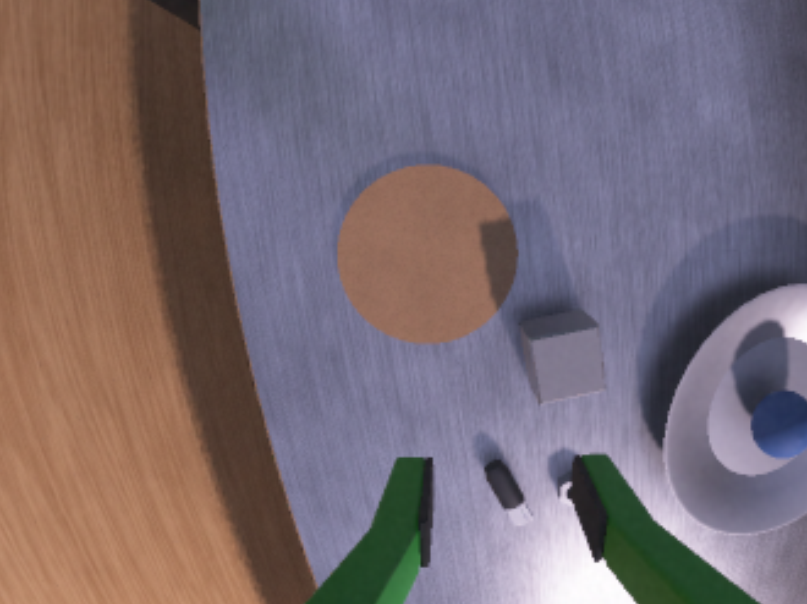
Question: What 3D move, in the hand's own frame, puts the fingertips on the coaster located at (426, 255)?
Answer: 1.0 inches left, 1.4 inches up, 6.8 inches forward

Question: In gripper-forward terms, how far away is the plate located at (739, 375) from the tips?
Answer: Roughly 7.1 inches

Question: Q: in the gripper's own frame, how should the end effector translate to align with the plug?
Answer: 0.7 inches right, 4.0 inches down

